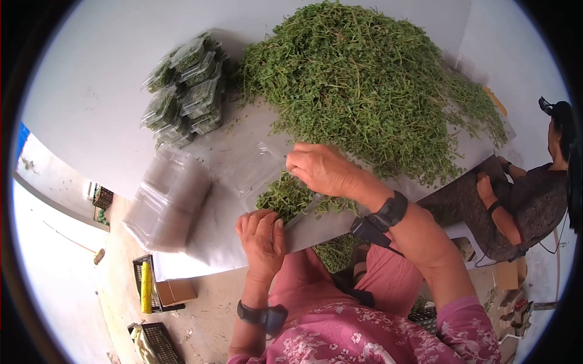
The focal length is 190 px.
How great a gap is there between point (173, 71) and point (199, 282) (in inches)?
52.36

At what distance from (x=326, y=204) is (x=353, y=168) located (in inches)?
5.30

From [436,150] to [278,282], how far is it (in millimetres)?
576

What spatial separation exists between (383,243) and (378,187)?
9.8 centimetres

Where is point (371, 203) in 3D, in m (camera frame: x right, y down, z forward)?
(0.107, 0.023, 0.259)

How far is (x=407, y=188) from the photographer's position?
374 millimetres

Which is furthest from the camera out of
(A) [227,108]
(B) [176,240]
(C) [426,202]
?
(C) [426,202]

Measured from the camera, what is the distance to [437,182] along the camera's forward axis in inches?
14.40

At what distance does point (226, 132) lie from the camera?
20.78 inches

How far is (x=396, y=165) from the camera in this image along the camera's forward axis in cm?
39.0

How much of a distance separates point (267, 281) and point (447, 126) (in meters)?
0.651

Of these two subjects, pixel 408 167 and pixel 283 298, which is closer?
pixel 408 167

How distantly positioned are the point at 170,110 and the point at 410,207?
63.8 cm

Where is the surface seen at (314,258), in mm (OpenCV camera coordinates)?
(49, 223, 554)

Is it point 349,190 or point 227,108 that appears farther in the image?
point 227,108

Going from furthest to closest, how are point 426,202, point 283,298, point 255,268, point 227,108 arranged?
point 426,202 → point 227,108 → point 283,298 → point 255,268

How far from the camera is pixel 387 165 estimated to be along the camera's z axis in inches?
15.48

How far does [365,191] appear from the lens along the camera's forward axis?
25.9 centimetres

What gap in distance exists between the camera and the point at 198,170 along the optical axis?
0.378 meters

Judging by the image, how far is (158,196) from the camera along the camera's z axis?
0.319 metres

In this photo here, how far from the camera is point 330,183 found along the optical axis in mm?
270

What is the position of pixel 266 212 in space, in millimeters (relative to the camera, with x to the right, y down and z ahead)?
(-59, 45, 337)

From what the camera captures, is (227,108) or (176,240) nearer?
(176,240)
